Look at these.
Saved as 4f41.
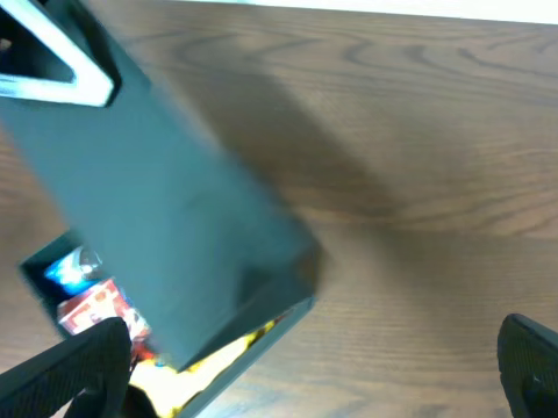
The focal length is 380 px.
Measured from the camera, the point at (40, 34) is 161 mm away.
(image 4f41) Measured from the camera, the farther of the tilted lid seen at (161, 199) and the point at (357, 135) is the point at (357, 135).
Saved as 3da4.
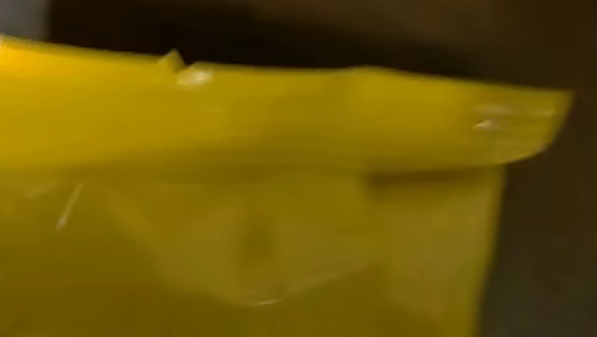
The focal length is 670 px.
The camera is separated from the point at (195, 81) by 67 mm.
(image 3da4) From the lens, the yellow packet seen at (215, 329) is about 68 mm away.
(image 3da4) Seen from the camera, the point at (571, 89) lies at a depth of 89 mm.
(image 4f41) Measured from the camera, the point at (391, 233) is 422 mm away.
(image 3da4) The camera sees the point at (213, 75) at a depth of 67 mm.
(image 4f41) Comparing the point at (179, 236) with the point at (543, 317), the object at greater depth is the point at (543, 317).
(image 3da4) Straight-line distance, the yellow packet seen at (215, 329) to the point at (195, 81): 25 mm.
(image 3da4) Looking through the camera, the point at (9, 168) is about 63 mm away.
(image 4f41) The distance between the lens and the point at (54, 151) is 176 mm.
